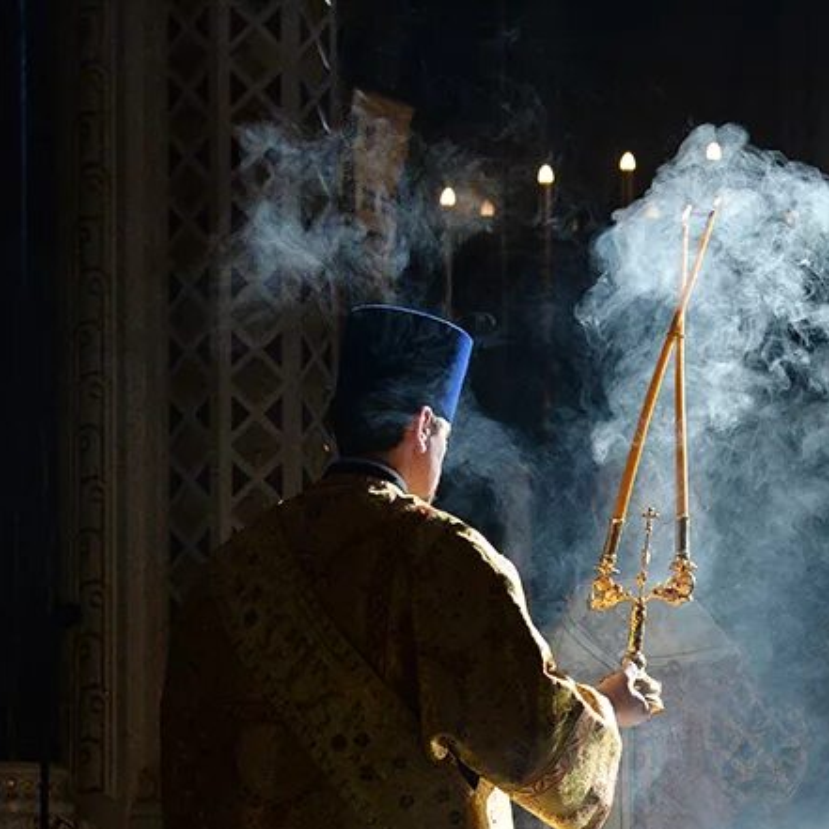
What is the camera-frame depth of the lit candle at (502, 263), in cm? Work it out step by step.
Edge pixels: (491, 201), (506, 326)
Actual span parallel to the image plane ≈ 34.1 cm
Span in the image = √((506 - 491)² + (326 - 201)²) = 126 px
Focal length ≈ 3010 px
Distance from the camera = focal length · actual span / span in the image = 3010 · 34.1 / 126 = 814.6 cm
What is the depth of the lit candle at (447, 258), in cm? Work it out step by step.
Edge pixels: (447, 185), (447, 317)
Actual span parallel to the image plane ≈ 31.6 cm
Span in the image = 317 - 185 = 132 px
Distance from the camera = focal length · actual span / span in the image = 3010 · 31.6 / 132 = 720.6 cm
